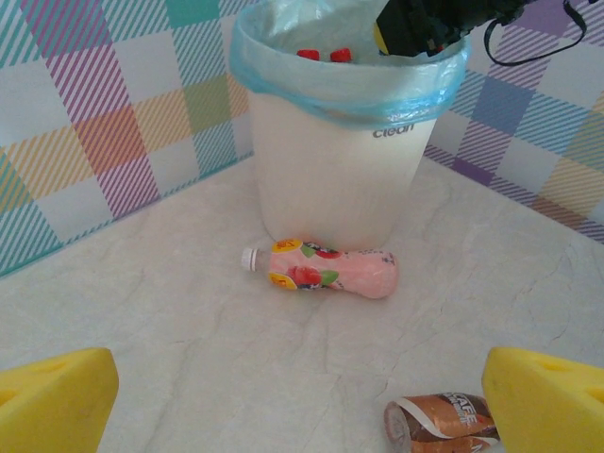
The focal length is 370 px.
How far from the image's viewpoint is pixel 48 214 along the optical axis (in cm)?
55.0

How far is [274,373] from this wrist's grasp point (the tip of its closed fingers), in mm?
370

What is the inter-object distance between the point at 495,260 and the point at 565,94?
11.92 inches

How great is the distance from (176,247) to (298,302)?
21.1 cm

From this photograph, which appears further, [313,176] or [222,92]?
[222,92]

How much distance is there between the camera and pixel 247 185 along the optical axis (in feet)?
2.252

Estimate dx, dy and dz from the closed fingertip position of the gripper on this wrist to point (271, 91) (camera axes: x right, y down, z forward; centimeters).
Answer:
(-2.7, -17.6, 28.8)

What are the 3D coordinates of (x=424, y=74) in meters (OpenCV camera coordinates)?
(0.120, -0.145, 0.347)

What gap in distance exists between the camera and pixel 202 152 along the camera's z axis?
0.696 meters

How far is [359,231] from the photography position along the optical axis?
535 mm

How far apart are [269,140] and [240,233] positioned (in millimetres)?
197

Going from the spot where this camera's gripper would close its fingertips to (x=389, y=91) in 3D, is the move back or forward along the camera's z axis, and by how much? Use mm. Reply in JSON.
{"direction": "forward", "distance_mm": 255}

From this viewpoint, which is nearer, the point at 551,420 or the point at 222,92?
the point at 551,420

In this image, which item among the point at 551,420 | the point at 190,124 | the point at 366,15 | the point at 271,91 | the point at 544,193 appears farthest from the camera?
the point at 544,193

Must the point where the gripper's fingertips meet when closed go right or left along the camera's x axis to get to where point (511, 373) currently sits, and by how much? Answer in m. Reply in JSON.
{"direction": "right", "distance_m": 0.047}

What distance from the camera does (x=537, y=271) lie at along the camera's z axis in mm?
556

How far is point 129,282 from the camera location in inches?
20.59

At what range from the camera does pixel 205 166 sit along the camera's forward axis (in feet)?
2.349

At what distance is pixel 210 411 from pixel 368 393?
177mm

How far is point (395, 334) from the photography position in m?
0.475

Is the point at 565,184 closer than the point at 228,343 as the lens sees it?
No

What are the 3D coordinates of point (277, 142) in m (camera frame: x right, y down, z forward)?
(-0.022, -0.101, 0.437)

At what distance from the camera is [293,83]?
0.360 meters

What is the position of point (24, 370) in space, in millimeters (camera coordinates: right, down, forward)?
(-57, 30, 76)

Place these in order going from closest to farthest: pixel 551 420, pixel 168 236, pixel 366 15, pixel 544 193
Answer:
pixel 551 420 → pixel 366 15 → pixel 168 236 → pixel 544 193

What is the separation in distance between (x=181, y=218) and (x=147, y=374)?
266 millimetres

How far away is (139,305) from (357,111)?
37.2cm
